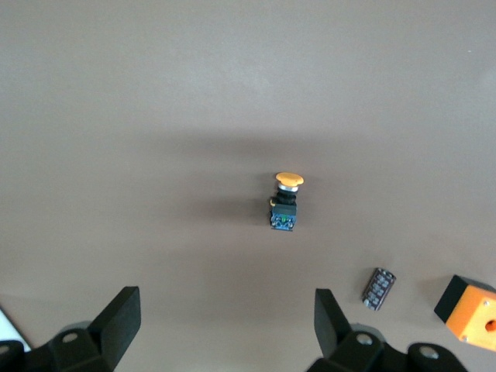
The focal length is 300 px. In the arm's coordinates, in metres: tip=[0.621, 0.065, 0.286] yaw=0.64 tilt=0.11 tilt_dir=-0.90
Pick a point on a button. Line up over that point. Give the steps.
Button: pixel (287, 204)
Where the gripper would land: (239, 183)
Offset right in the picture ~ 0.067 m
Offset up in the picture ~ -0.027 m
Picture right, in the arm's axes = (cos(yaw), sin(yaw)) = (cos(0.64), sin(0.64)) = (0.802, 0.597)
Picture up, in the arm's axes = (-sin(yaw), cos(yaw)) = (-0.597, 0.802)
Move = offset right * picture right + offset up * picture up = 0.067 * (0.802, 0.597) + (-0.027) * (-0.597, 0.802) = (0.070, 0.018) m
Target = tip + move = (0.621, 0.065) + (0.070, 0.018) = (0.691, 0.083) m
Length of the move = sqrt(0.070**2 + 0.018**2) = 0.072 m
Lined up before the move (within 0.02 m)? 0.072 >= 0.02, so no
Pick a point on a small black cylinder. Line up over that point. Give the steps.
Small black cylinder: pixel (377, 288)
Where the gripper would land: (239, 183)
Offset right in the picture ~ 0.215 m
Offset up in the picture ~ -0.169 m
Picture right, in the arm's axes = (cos(yaw), sin(yaw)) = (cos(0.64), sin(0.64)) = (0.802, 0.597)
Picture up, in the arm's axes = (-sin(yaw), cos(yaw)) = (-0.597, 0.802)
Move = offset right * picture right + offset up * picture up = 0.215 * (0.802, 0.597) + (-0.169) * (-0.597, 0.802) = (0.273, -0.007) m
Target = tip + move = (0.621, 0.065) + (0.273, -0.007) = (0.894, 0.058) m
Length of the move = sqrt(0.273**2 + (-0.007)**2) = 0.273 m
Lined up before the move (within 0.02 m)? 0.273 >= 0.02, so no
